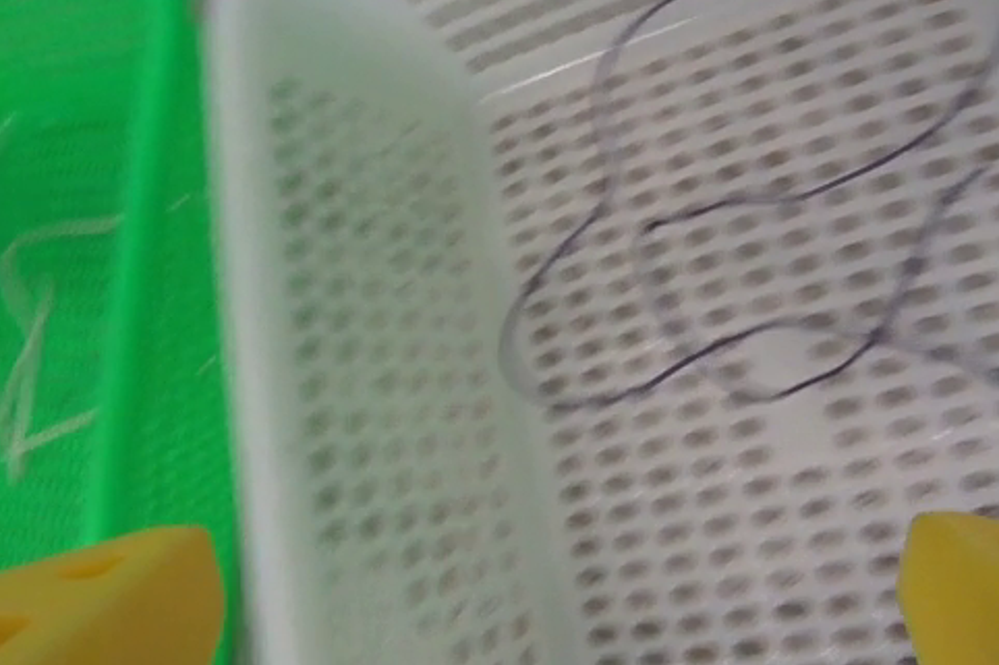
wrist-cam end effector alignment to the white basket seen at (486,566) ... left: 21 mm and down: 134 mm
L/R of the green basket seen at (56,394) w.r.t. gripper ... left
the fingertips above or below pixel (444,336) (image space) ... below
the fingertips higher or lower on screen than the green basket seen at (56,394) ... lower
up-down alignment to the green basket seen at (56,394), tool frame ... down: 157 mm
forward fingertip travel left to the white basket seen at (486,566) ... 125 mm
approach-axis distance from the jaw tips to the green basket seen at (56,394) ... 255 mm
